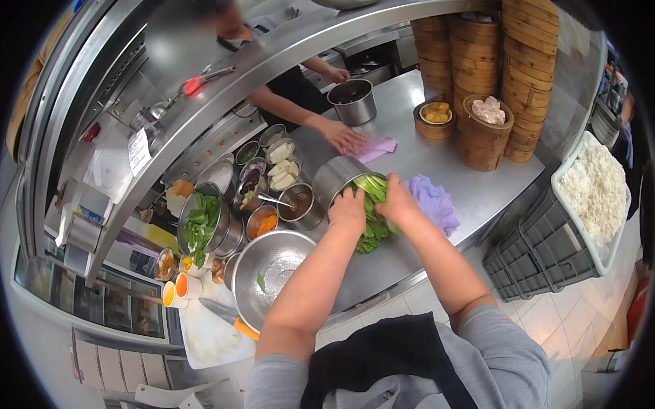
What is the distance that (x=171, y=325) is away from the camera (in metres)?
1.191

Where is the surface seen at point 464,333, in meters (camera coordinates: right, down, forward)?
(0.201, 0.185, 0.225)

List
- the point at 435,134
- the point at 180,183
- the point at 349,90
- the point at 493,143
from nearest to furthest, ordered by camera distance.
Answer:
the point at 493,143 < the point at 435,134 < the point at 180,183 < the point at 349,90

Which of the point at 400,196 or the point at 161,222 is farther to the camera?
the point at 161,222

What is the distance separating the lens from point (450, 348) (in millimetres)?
189

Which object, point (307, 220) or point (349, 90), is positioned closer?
point (307, 220)

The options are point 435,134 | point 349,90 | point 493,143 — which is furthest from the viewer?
point 349,90

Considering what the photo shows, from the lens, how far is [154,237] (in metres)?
0.715

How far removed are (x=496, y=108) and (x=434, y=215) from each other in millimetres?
345

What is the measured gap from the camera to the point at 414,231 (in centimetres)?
37.0

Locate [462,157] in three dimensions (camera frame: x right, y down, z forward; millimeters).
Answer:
(415, -148, 559)

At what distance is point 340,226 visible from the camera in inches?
15.22

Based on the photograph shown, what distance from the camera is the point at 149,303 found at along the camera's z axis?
4.053 ft

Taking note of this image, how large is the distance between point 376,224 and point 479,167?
370mm

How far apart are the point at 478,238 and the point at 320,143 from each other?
105.2 cm

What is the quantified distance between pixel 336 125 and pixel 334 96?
17.1 cm

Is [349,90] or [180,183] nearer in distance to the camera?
[180,183]

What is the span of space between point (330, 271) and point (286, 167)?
42.9 cm

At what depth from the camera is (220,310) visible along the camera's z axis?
591 mm

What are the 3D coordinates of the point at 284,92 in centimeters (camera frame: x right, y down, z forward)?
(-19.5, -51.9, 89.0)

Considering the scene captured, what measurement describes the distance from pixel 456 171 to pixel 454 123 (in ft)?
0.534

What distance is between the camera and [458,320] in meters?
0.285

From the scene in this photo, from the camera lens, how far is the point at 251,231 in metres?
0.654
